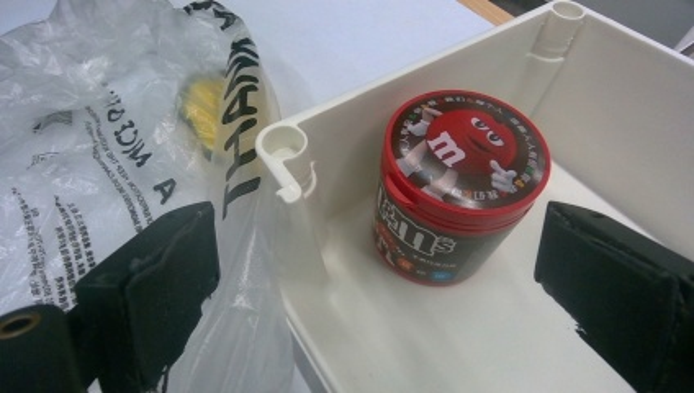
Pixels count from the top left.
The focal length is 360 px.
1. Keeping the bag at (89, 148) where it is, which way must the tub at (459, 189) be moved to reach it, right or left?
left
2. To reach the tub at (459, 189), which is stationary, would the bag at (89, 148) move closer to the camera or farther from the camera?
closer
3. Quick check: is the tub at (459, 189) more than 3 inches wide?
No.
